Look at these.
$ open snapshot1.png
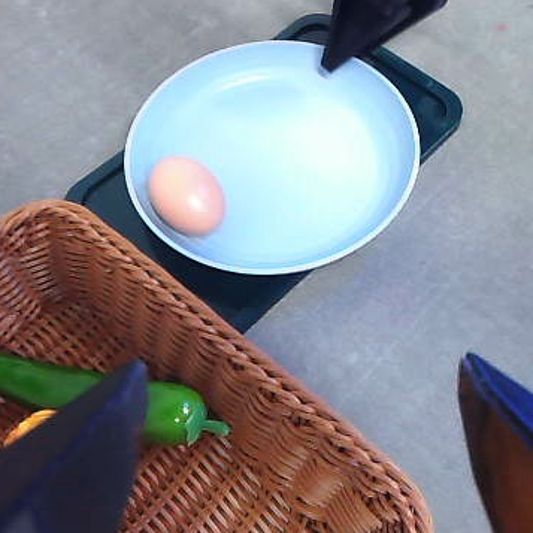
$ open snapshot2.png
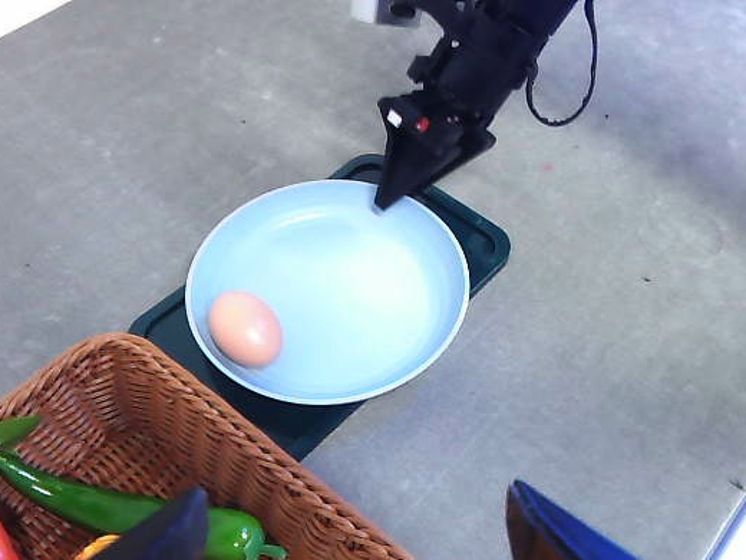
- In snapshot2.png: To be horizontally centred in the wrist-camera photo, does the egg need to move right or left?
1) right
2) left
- 1
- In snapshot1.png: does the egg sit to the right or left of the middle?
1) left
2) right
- 1
